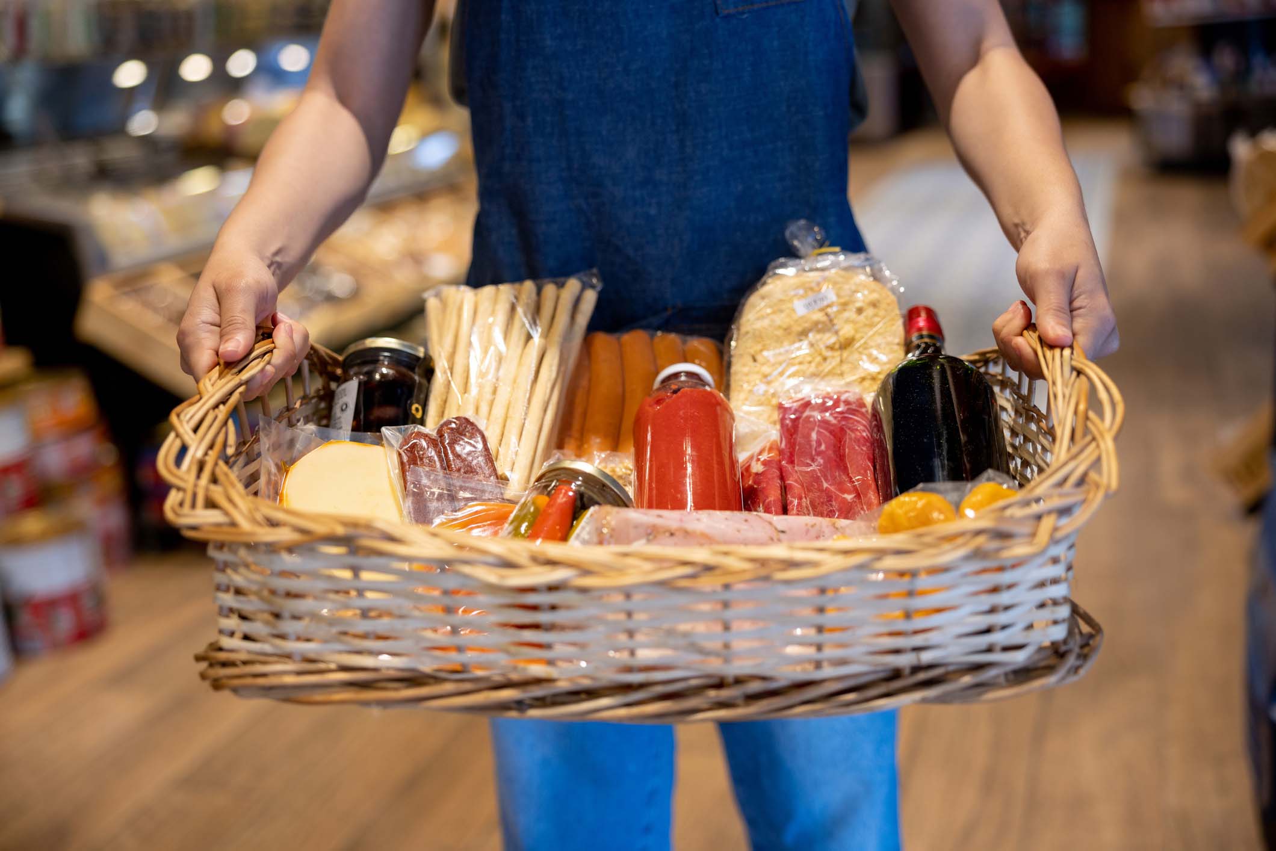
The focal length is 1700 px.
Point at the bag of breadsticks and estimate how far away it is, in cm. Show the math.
Location: (507, 362)
Edges: (499, 473), (522, 282)
Size in the image = sqrt((522 - 499)^2 + (473 - 282)^2) = 192 px
Real size: about 15.6 cm
Depth = focal length * real size / size in the image = 1700 * 15.6 / 192 = 138.1 cm
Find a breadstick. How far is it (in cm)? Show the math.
Location: (545, 386)
Edges: (517, 485), (573, 278)
Size in the image = sqrt((573 - 517)^2 + (485 - 278)^2) = 214 px
Real size: about 17.0 cm
Depth = focal length * real size / size in the image = 1700 * 17.0 / 214 = 135.0 cm
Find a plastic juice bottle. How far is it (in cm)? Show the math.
Location: (685, 444)
Edges: (679, 364), (692, 509)
Size in the image = sqrt((692 - 679)^2 + (509 - 364)^2) = 146 px
Real size: about 10.6 cm
Depth = focal length * real size / size in the image = 1700 * 10.6 / 146 = 123.4 cm
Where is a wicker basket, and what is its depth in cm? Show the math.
Location: (649, 599)
Edges: (219, 591), (1069, 583)
Size in the image = sqrt((1069 - 219)^2 + (591 - 583)^2) = 850 px
Real size: about 52.9 cm
Depth = focal length * real size / size in the image = 1700 * 52.9 / 850 = 105.8 cm
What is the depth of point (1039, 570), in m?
1.054
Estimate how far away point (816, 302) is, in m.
1.387
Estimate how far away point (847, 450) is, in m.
1.260
